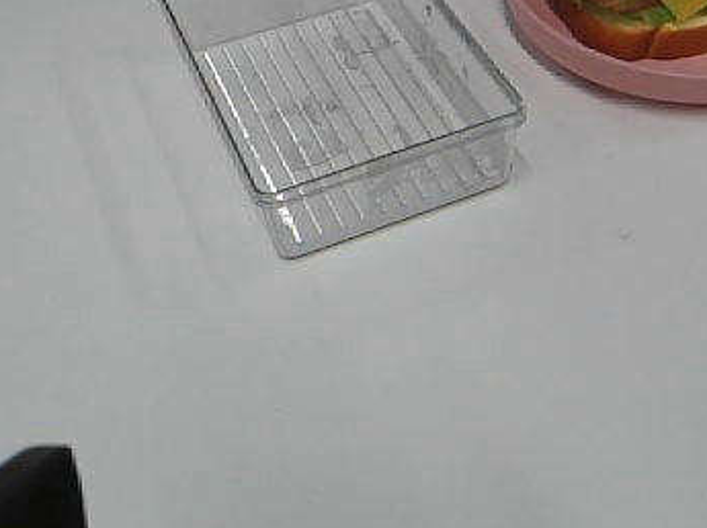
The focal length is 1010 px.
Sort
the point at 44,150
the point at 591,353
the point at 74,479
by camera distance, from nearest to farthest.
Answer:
the point at 74,479
the point at 591,353
the point at 44,150

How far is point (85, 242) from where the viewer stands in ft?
1.633

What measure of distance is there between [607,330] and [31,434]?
24.7cm

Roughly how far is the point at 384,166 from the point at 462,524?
0.161 metres

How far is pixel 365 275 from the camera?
18.51 inches

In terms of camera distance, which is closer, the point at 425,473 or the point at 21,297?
the point at 425,473

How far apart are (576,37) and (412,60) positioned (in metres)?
0.093

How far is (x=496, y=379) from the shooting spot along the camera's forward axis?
1.398 ft

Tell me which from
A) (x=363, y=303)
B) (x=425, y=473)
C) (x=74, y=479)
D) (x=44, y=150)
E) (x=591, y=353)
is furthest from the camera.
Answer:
(x=44, y=150)

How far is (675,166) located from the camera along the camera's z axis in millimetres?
499

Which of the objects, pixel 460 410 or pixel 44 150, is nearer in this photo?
pixel 460 410

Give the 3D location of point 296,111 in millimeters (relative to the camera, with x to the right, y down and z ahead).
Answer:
(-31, -83, 549)

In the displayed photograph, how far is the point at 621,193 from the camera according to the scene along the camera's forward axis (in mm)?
490

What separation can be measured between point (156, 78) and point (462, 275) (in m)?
0.224

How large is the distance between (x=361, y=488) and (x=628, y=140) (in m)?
0.235

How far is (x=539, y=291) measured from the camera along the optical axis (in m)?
0.455

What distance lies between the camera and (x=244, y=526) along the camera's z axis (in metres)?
0.393

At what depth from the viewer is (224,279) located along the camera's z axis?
0.475 m

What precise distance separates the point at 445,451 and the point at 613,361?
0.084 meters

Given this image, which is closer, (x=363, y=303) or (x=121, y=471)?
(x=121, y=471)

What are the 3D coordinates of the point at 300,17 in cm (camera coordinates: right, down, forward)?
(-3.1, -14.6, 60.0)

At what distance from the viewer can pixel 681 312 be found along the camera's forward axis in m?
0.440

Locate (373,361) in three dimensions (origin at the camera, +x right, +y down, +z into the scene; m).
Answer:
(0.009, 0.042, 0.438)
